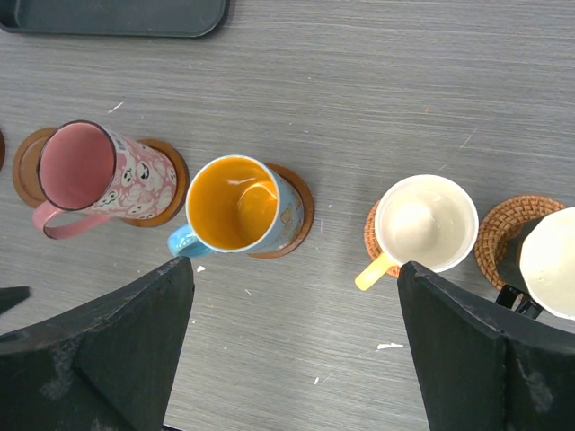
The black rectangular tray at (160, 18) is how far from the blue mug at (244, 208)?
A. 28.1 centimeters
B. 17.8 centimeters
A. 28.1 centimeters
The cream mug at (427, 220) is how far from the pink mug at (134, 177)?
A. 48.5 centimeters
B. 28.1 centimeters
B. 28.1 centimeters
will need to grip the pink mug at (134, 177), how wide is it
A. 2.3 centimeters
B. 7.2 centimeters
C. 12.7 centimeters
D. 4.0 centimeters
C. 12.7 centimeters
Need the farther of the black rectangular tray and the pink mug at (134, 177) from the camera.
A. the black rectangular tray
B. the pink mug
A. the black rectangular tray
